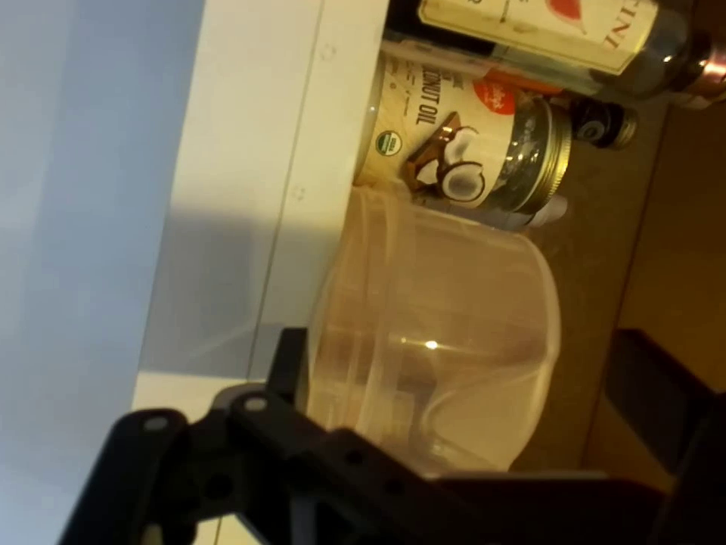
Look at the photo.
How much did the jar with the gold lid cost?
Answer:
I can't tell its price from the photo.
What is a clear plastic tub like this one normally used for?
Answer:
It's normally used for storing food or other small items.
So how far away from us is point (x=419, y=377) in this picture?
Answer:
About 174 millimeters
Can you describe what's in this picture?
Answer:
A sideways view from a robot's gripper shows a clear plastic tub in a cabinet or on a shelf, next to a labelled jar with a gold lid and some dark bottles.
